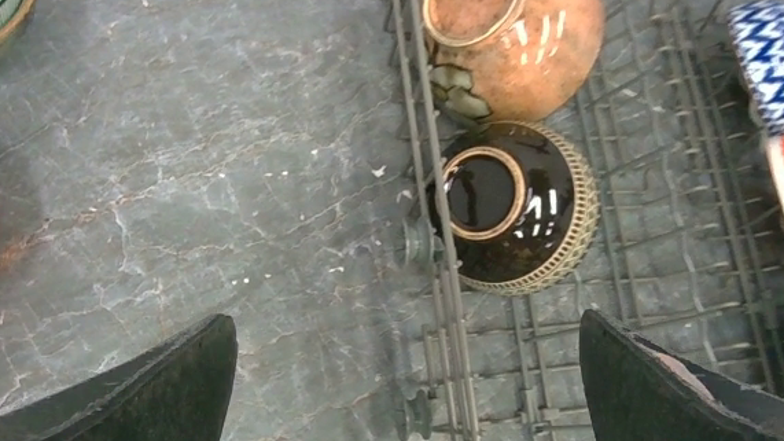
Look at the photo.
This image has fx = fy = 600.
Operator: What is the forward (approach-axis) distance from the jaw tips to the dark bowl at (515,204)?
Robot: 14.5 centimetres
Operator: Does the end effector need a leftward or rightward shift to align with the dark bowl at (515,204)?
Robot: Right
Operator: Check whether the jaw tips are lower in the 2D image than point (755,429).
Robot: No
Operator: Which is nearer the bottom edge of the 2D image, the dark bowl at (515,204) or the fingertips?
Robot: The fingertips
